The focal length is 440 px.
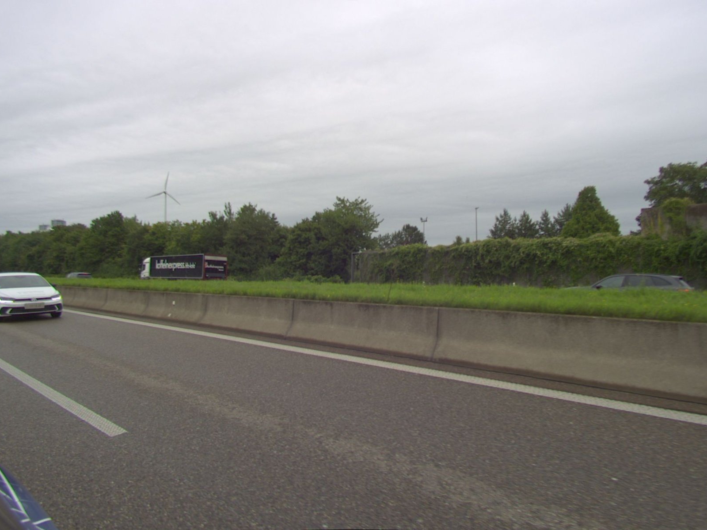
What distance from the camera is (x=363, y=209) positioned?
55.4 metres

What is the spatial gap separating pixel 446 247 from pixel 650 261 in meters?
15.6

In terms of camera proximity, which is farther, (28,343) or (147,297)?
(147,297)

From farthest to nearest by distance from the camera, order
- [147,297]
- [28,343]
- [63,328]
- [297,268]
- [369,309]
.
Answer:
1. [297,268]
2. [147,297]
3. [63,328]
4. [28,343]
5. [369,309]

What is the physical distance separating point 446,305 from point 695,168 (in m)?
44.9

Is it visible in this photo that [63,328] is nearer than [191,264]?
Yes

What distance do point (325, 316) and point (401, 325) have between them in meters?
1.82

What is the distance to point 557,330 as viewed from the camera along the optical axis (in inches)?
226

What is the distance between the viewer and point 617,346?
17.3 feet

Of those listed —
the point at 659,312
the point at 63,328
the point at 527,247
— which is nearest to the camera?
the point at 659,312

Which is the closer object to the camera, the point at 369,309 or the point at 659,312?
the point at 659,312

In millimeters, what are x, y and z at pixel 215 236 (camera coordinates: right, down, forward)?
(-21726, -4273, 69452)

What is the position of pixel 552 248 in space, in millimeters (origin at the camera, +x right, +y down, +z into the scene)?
(14992, -1197, 33107)

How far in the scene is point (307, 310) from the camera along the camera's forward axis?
892 centimetres

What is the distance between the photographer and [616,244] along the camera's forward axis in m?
30.2

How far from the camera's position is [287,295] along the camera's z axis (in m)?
9.73

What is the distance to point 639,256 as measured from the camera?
29.6 metres

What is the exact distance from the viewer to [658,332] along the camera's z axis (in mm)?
5015

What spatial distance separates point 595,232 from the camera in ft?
113

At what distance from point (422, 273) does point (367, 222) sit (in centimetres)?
1571

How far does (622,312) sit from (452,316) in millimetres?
2279

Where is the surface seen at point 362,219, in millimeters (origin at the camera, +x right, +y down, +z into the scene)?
(1044, -5303, 53075)

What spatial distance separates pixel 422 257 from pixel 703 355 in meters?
36.4
